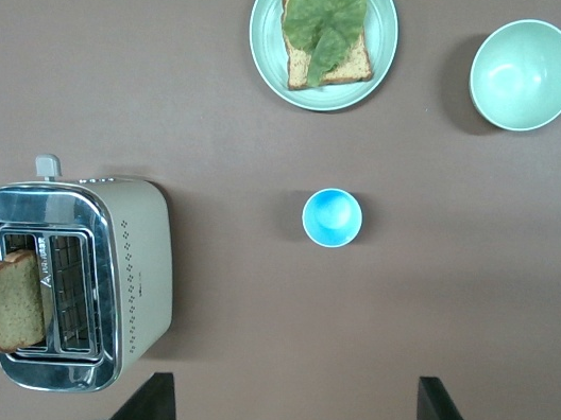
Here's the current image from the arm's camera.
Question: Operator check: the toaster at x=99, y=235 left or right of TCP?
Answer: Left, as far as I can tell.

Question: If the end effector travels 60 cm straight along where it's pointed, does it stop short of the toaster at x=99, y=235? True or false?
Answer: False.

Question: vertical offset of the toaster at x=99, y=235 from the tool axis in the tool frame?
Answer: It's 4.5 cm up in the gripper's frame.

